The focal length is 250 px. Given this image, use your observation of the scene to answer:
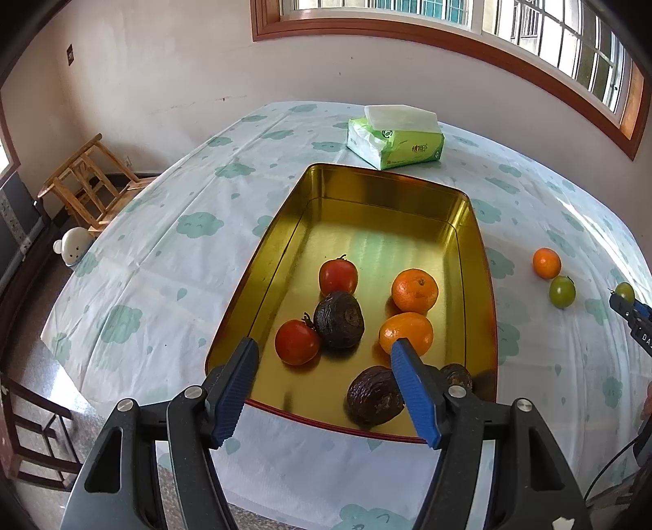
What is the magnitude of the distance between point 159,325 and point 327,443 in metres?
0.176

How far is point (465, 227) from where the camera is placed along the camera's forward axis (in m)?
0.225

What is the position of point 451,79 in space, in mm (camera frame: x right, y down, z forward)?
(399, -619, 527)

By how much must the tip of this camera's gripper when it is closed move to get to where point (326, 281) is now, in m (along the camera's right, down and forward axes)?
(0.002, -0.031, 0.062)

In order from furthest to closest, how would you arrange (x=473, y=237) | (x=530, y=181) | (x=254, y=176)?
1. (x=530, y=181)
2. (x=254, y=176)
3. (x=473, y=237)

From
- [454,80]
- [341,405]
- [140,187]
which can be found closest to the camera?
[341,405]

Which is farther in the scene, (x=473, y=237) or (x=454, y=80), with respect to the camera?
(x=454, y=80)

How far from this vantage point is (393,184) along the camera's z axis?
24.9 centimetres

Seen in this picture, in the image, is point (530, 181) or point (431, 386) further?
point (530, 181)

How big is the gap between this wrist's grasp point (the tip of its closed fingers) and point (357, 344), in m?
0.064

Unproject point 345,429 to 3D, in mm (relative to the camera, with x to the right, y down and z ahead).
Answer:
(11, 77, 111)

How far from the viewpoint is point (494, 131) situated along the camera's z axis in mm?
593

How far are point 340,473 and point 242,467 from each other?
0.220 feet

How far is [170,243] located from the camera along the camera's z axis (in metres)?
0.254

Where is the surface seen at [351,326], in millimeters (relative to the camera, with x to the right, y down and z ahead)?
(18, 34, 169)

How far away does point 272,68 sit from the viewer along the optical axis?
680 mm

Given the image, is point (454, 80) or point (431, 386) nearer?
point (431, 386)

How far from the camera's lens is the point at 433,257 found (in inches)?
9.37

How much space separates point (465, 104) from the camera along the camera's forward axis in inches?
22.44

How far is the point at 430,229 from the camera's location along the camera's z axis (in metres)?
0.261

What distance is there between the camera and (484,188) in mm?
324

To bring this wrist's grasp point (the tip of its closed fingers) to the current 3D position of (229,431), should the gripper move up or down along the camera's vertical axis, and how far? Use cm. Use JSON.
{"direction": "down", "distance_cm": 1.8}

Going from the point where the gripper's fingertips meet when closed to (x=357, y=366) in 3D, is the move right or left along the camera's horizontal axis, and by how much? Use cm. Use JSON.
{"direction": "right", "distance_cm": 2.5}

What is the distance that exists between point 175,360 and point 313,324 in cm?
12.2

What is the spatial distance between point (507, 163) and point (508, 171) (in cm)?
4.8

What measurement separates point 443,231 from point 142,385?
13.41 inches

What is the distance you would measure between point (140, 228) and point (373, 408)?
1.141 ft
